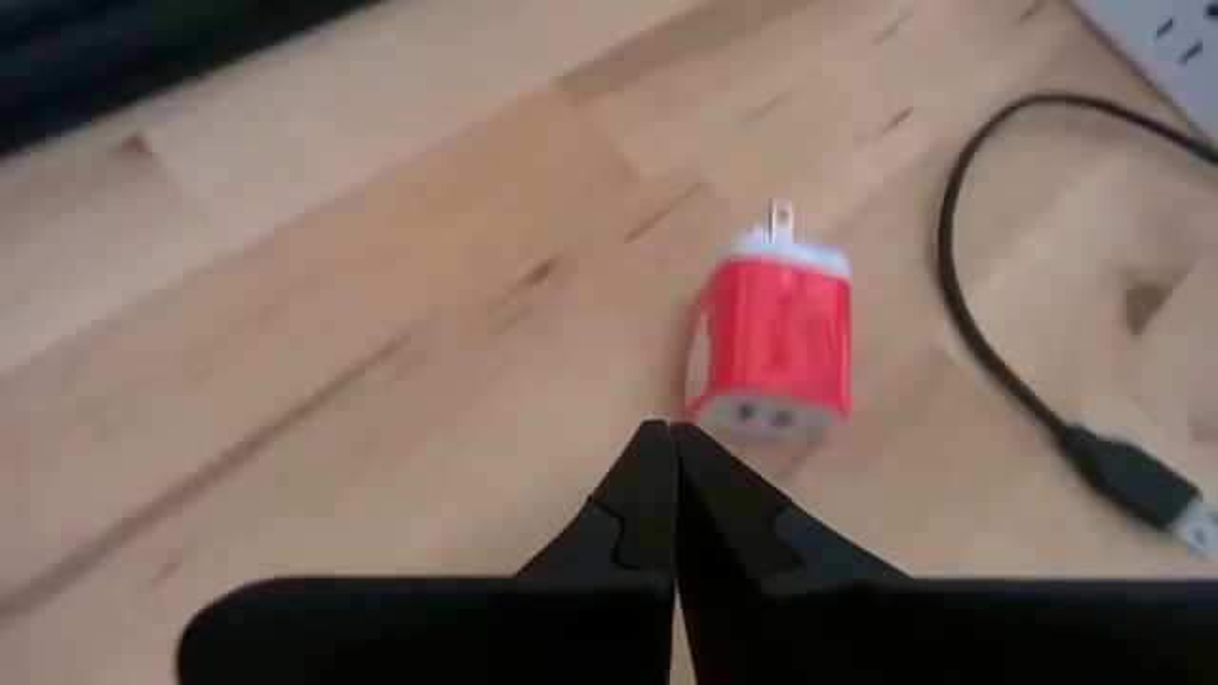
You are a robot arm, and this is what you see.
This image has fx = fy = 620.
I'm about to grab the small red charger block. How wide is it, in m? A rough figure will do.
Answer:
0.03 metres.
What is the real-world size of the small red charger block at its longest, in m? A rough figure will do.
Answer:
0.05 metres.
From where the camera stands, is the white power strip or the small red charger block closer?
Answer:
The small red charger block.
